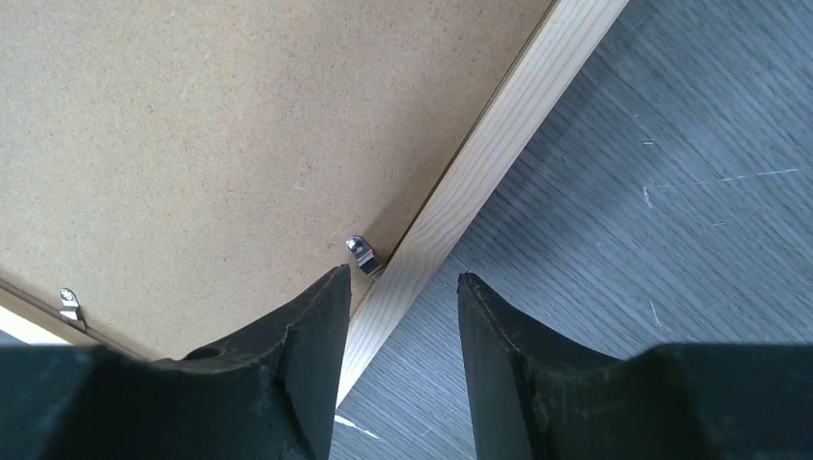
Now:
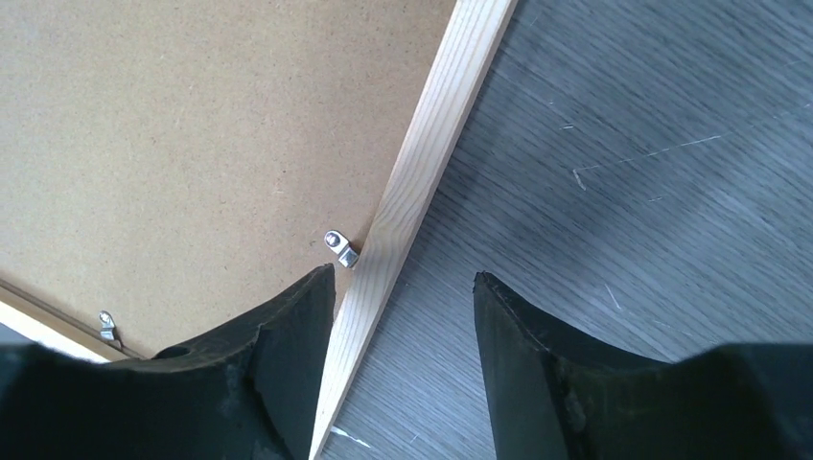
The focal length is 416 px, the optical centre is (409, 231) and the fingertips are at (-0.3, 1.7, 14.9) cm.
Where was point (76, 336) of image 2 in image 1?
[28, 313]
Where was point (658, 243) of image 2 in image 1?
[710, 266]
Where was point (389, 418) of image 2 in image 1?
[404, 412]
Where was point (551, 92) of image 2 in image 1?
[638, 104]
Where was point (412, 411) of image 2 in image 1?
[429, 407]
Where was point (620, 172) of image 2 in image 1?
[690, 193]
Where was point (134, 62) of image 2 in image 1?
[134, 13]
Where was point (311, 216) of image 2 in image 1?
[333, 218]
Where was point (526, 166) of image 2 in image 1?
[596, 177]
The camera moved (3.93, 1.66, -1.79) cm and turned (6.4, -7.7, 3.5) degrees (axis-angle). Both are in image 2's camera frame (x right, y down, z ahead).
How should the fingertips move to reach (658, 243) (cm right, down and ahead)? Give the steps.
Match in image 1: (710, 266)
Lens distortion: small
Corrected for the turn = (710, 266) rotated by (-6.4, 7.7, -3.5) degrees = (814, 298)
Disparity in x = 814 - 658 = 156 px
Pixels from centre = 814 - 409 = 405 px
Depth = (focal length × move right - pixels from centre × move ahead) / disparity = (416 × 3.93 - 405 × (-1.79)) / 156 = (1634.88 - (-724.95)) / 156 = 2359.83 / 156 = 15.1 cm
Right of the camera = (x - centre x) × depth / focal length = (658 - 409) × 15.1 / 416 = 9.0 cm
Down from the camera = (y - centre y) × depth / focal length = (243 - 231) × 15.1 / 416 = 0.4 cm
From the fingertips = (right, down, depth) - fingertips = (9.0, 0.4, 15.1) - (-0.3, 1.7, 14.9) = (9.3, -1.3, 0.2) cm
Between the fingers? no
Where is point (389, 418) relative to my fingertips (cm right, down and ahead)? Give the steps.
Match in image 1: (404, 412)
Lens distortion: small
Corrected for the turn = (404, 412) rotated by (-6.4, 7.7, -3.5) degrees = (475, 471)
Disparity in x = 475 - 389 = 86 px
Pixels from centre = 475 - 409 = 66 px
Depth = (focal length × move right - pixels from centre × move ahead) / disparity = (416 × 3.93 - 66 × (-1.79)) / 86 = (1634.88 - (-118.14)) / 86 = 1753.02 / 86 = 20.4 cm
Right of the camera = (x - centre x) × depth / focal length = (389 - 409) × 20.4 / 416 = -1.0 cm
Down from the camera = (y - centre y) × depth / focal length = (418 - 231) × 20.4 / 416 = 9.2 cm
From the fingertips = (right, down, depth) - fingertips = (-1.0, 9.2, 20.4) - (-0.3, 1.7, 14.9) = (-0.7, 7.5, 5.5) cm
Between the fingers? no
